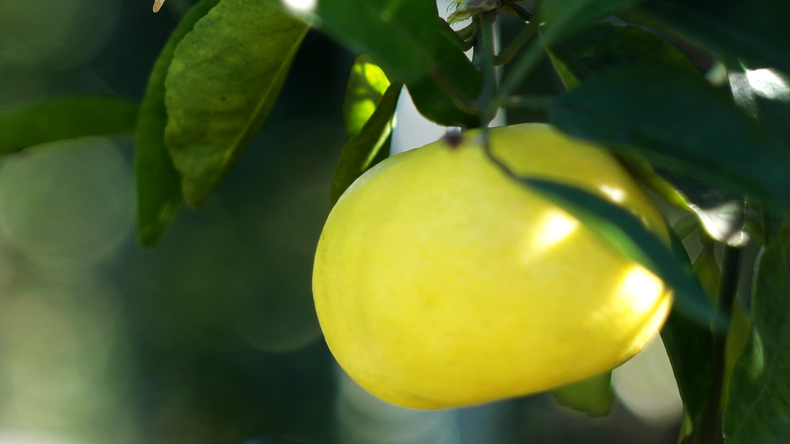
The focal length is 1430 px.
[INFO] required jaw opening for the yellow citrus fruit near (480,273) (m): 0.08
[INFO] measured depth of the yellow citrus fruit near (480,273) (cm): 31
